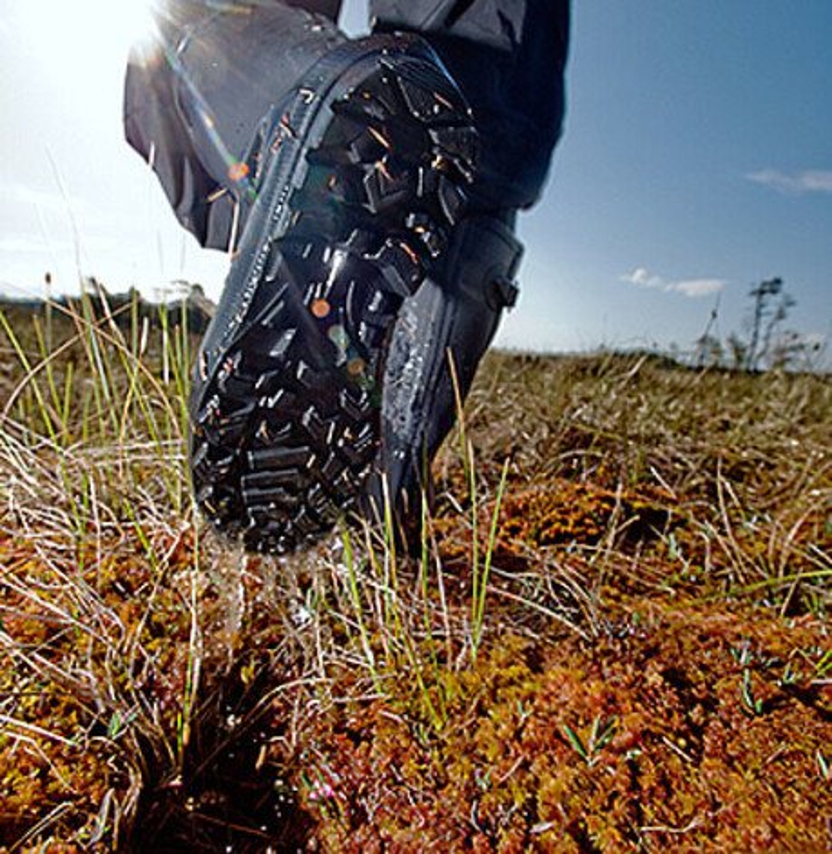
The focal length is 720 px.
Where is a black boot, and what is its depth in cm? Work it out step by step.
Pixel: (321, 281)
Edge pixels: (245, 543), (397, 35)
Span in pixels = √((397 - 245)² + (543 - 35)²) = 530 px
Actual span ≈ 32.1 cm
Distance from the camera = focal length × actual span / span in pixels = 720 × 32.1 / 530 = 43.6 cm
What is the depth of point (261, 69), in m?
0.498
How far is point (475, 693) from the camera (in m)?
0.449
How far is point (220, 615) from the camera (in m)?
0.535
